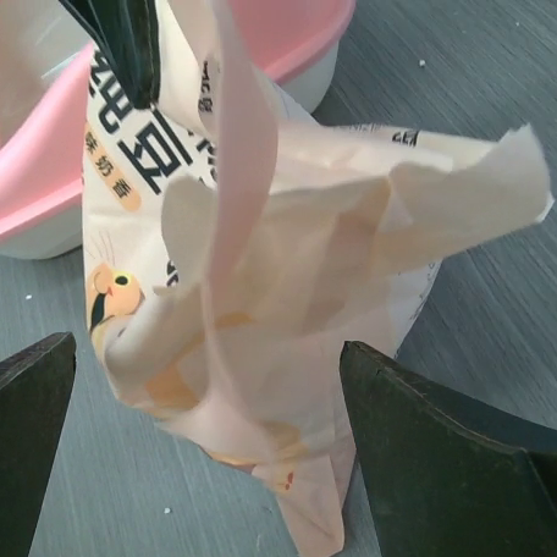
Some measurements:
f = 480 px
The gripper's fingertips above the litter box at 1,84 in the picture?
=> no
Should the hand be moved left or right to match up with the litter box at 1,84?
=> left
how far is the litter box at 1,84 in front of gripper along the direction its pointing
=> around 14.3 inches
